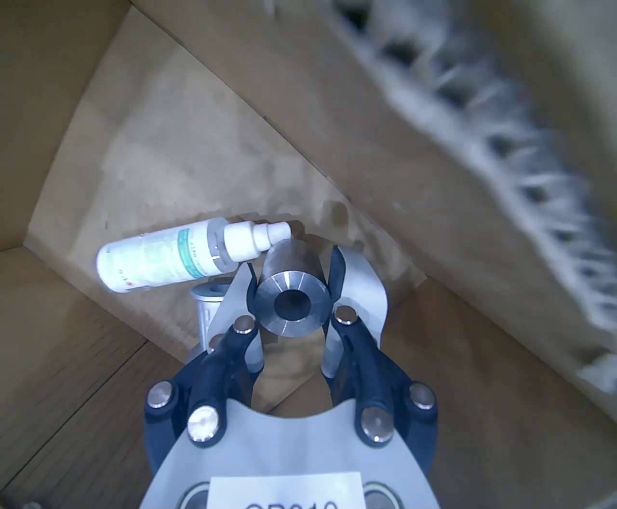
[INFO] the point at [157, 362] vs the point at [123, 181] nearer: point at [123, 181]
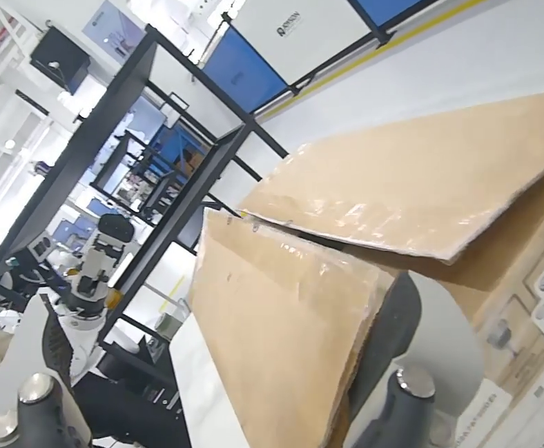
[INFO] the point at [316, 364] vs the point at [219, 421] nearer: point at [316, 364]
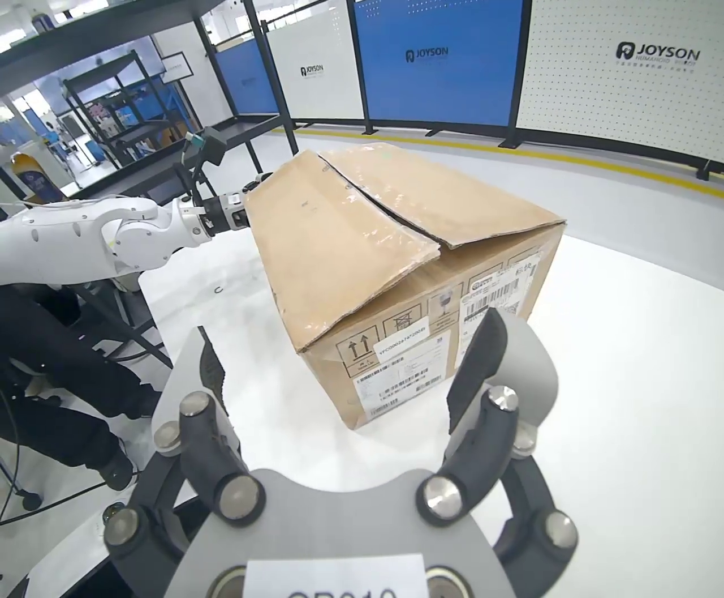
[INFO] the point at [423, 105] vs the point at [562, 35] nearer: point at [562, 35]
